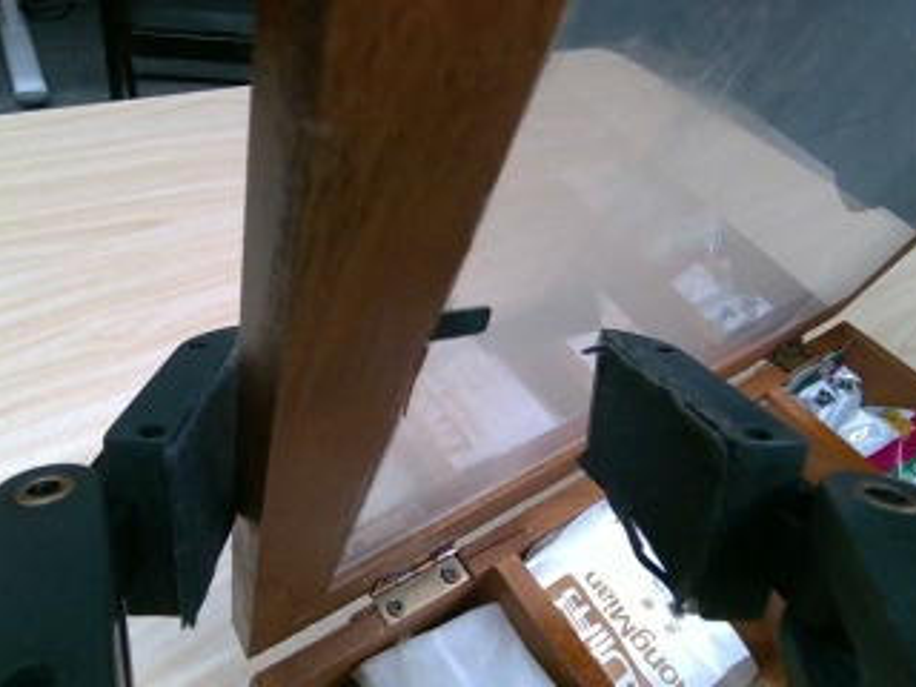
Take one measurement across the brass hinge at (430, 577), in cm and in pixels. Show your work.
True span ~ 2.3 cm
Opposite edges: (379, 606), (459, 562)
Span in the image = sqrt((459 - 379)**2 + (606 - 562)**2) = 91 px
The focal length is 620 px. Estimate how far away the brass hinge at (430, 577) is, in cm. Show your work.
Distance from the camera = focal length * true span / span in the image = 620 * 2.3 / 91 = 15.7 cm
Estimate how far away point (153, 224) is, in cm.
29.1
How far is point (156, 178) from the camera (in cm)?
31.5
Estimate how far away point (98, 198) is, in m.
0.296
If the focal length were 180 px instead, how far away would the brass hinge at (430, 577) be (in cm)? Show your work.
Distance from the camera = focal length * true span / span in the image = 180 * 2.3 / 91 = 4.5 cm
